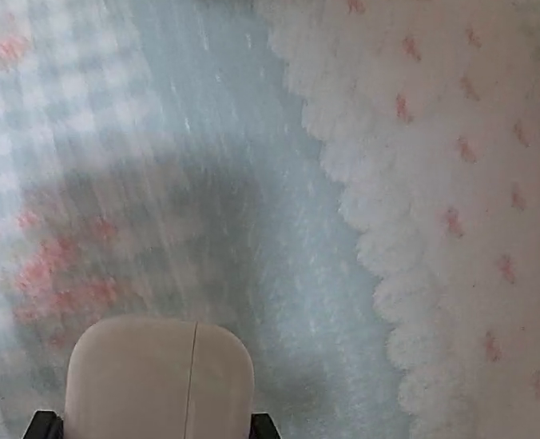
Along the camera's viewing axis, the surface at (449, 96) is 24.7 cm out.
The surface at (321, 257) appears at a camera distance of 20.1 cm.
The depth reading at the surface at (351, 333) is 19.6 cm.
